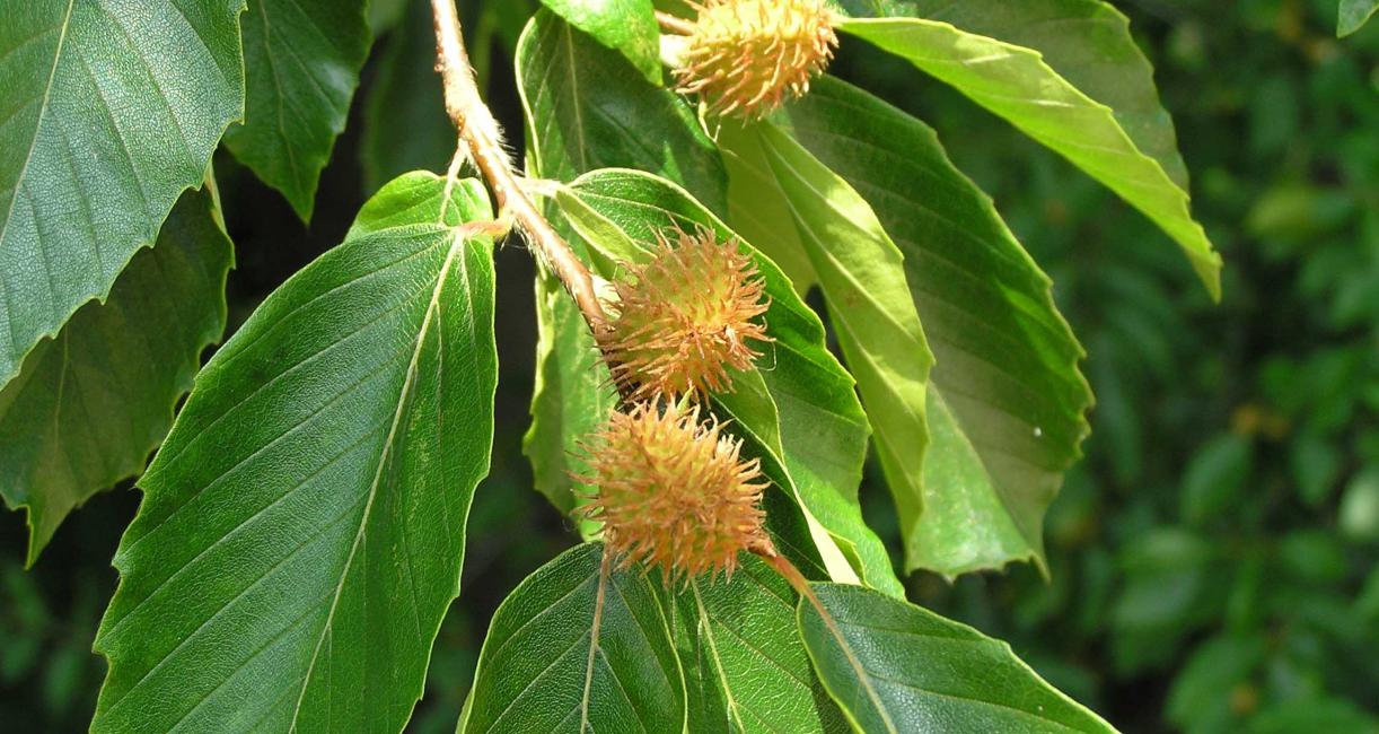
How much is the distance from the spiky seed pod located at (675, 491) to the dark green leaf located at (770, 393)? about 2.9 centimetres
What's the camera depth reading for the dark green leaf located at (770, 393)? about 25.4 centimetres
Is the width of the spiky seed pod located at (675, 491) above 4 centimetres? (Y/N) N
So which is further, the spiky seed pod located at (675, 491) or the light green leaf located at (966, 330)? the light green leaf
